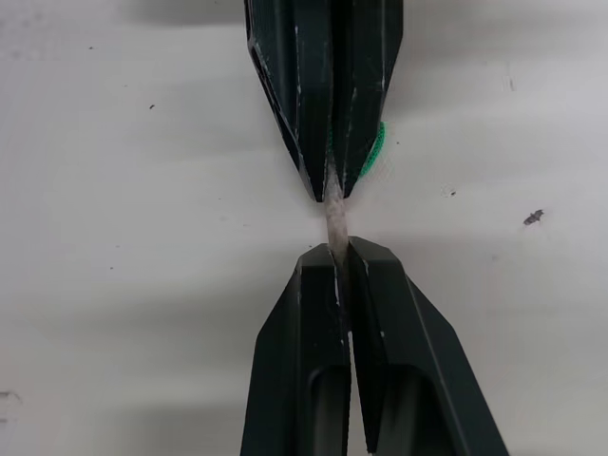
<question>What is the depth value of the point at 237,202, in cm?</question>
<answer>About 11.1 cm</answer>
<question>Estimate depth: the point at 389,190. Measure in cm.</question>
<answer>About 11.3 cm</answer>
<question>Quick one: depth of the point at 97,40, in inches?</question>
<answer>About 4.9 in</answer>
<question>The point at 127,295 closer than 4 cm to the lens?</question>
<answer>No</answer>
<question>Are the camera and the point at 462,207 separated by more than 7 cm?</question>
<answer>Yes</answer>
